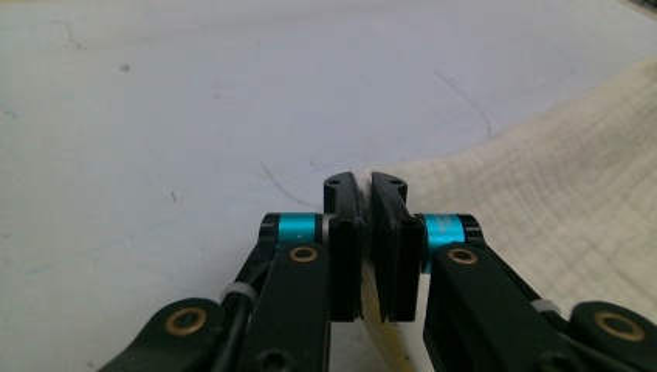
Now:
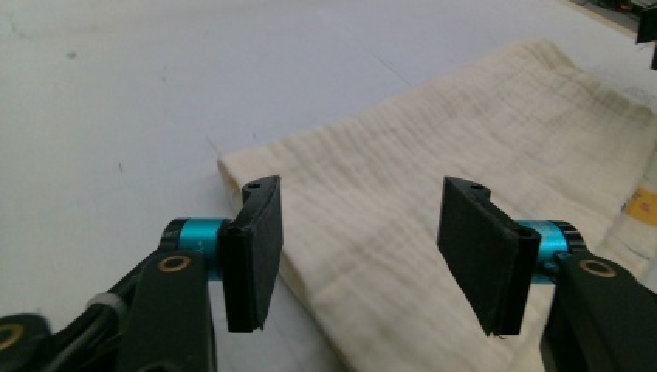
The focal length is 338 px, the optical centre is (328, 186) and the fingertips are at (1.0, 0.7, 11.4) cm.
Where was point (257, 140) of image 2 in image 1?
[316, 168]
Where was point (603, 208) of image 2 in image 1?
out of view
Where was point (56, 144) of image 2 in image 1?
[109, 168]
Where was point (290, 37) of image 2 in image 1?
[345, 50]
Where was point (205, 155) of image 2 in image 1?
[261, 185]
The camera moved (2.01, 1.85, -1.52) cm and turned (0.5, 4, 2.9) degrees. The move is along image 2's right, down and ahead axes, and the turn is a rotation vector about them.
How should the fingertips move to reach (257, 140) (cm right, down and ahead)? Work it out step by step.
In image 1: (316, 168)
Lens distortion: small
Without the rotation = (316, 168) rotated by (-0.5, -4, -2.9) degrees = (291, 172)
Parallax in x = 291 - 257 = 34 px
Pixels from centre = 291 - 328 = -37 px
Depth = (focal length * move right - pixels from centre * move ahead) / parallax = (338 * 2.01 - (-37) * (-1.52)) / 34 = (679.38 - 56.24) / 34 = 623.14 / 34 = 18.3 cm
Right of the camera = (x - centre x) * depth / focal length = (257 - 328) * 18.3 / 338 = -3.8 cm
Down from the camera = (y - centre y) * depth / focal length = (140 - 186) * 18.3 / 338 = -2.5 cm
From the fingertips = (right, down, depth) - fingertips = (-3.8, -2.5, 18.3) - (1.0, 0.7, 11.4) = (-4.8, -3.2, 6.9) cm
Between the fingers? no
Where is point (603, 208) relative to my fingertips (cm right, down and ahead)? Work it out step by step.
In image 1: out of view, so can't triangulate
Depth ~ 19.1 cm
Right of the camera ~ 15.7 cm
Down from the camera ~ 1.3 cm
From the fingertips = (right, down, depth) - fingertips = (15.7, 1.3, 19.1) - (1.0, 0.7, 11.4) = (14.7, 0.6, 7.7) cm
Between the fingers? no
